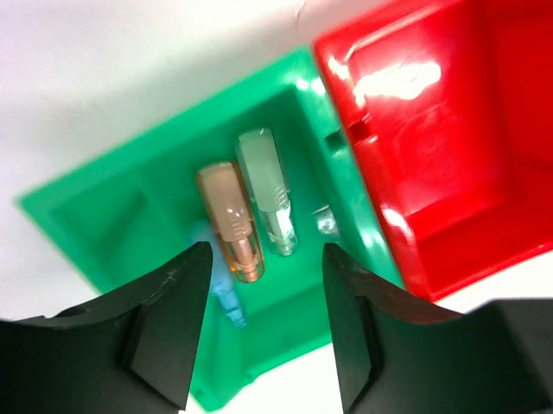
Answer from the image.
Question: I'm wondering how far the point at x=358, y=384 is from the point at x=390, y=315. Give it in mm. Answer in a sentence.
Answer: The distance of the point at x=390, y=315 from the point at x=358, y=384 is about 28 millimetres.

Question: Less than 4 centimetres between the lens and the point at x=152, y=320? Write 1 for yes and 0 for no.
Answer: 0

